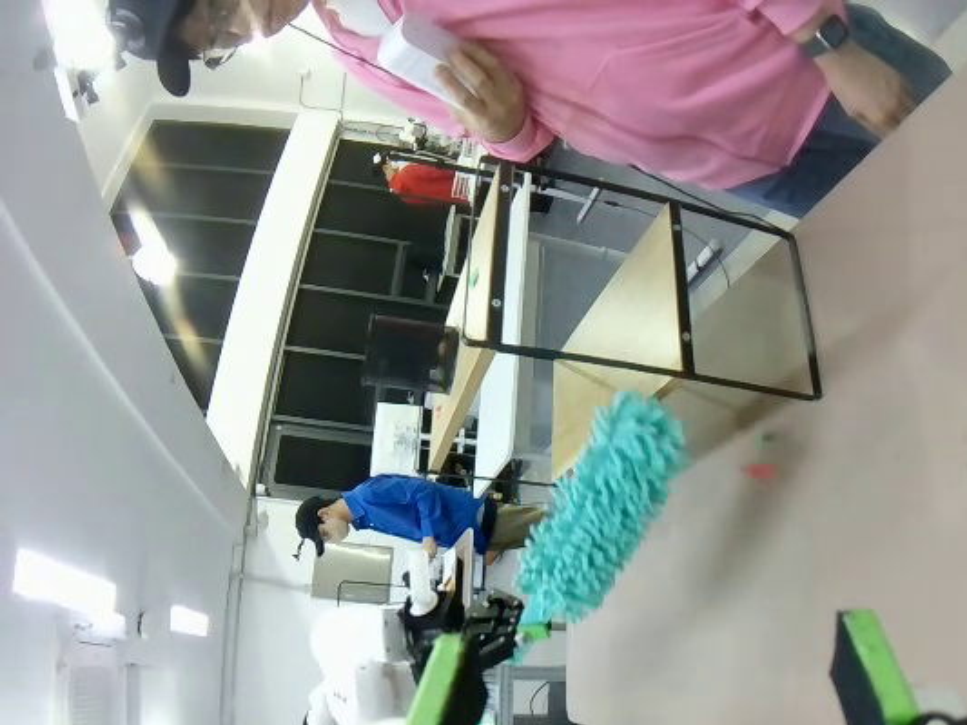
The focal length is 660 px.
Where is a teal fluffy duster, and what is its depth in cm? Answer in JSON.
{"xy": [614, 493], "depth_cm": 59.6}
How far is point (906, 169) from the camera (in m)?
0.519
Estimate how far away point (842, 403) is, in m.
0.592
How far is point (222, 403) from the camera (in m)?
5.197
